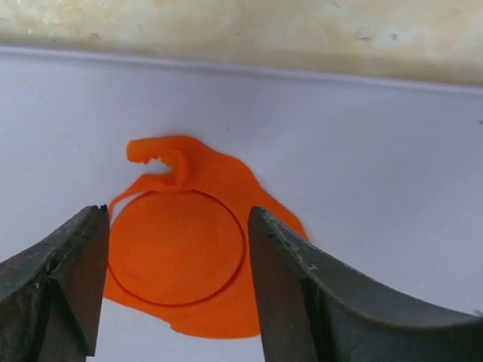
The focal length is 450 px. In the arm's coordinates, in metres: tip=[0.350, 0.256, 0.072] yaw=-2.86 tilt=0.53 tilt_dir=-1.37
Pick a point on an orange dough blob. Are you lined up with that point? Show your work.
Orange dough blob: at (179, 263)
Where the gripper would land: (172, 160)
Error right in the image ~ 0.003 m
Error up in the image ~ -0.053 m
Image right, in the arm's axes = (cos(yaw), sin(yaw)) = (cos(-2.86), sin(-2.86)) = (-0.961, -0.278)
Image up, in the arm's axes = (-sin(yaw), cos(yaw)) = (0.278, -0.961)
Move = error right * image right + error up * image up = 0.003 * (-0.961, -0.278) + (-0.053) * (0.278, -0.961) = (-0.018, 0.050) m
Target = tip + move = (0.350, 0.256) + (-0.018, 0.050) = (0.332, 0.306) m
Length of the move = sqrt((-0.018)**2 + 0.050**2) = 0.053 m
Lined up (within 0.02 m)? 0.053 >= 0.02, so no
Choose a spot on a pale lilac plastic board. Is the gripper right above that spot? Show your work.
Pale lilac plastic board: at (428, 174)
Where the gripper would land: (172, 160)
Error right in the image ~ 0.120 m
Error up in the image ~ -0.008 m
Image right, in the arm's axes = (cos(yaw), sin(yaw)) = (cos(-2.86), sin(-2.86)) = (-0.961, -0.278)
Image up, in the arm's axes = (-sin(yaw), cos(yaw)) = (0.278, -0.961)
Move = error right * image right + error up * image up = 0.120 * (-0.961, -0.278) + (-0.008) * (0.278, -0.961) = (-0.118, -0.026) m
Target = tip + move = (0.350, 0.256) + (-0.118, -0.026) = (0.232, 0.230) m
Length of the move = sqrt((-0.118)**2 + (-0.026)**2) = 0.121 m
Lined up (within 0.02 m)? 0.121 >= 0.02, so no
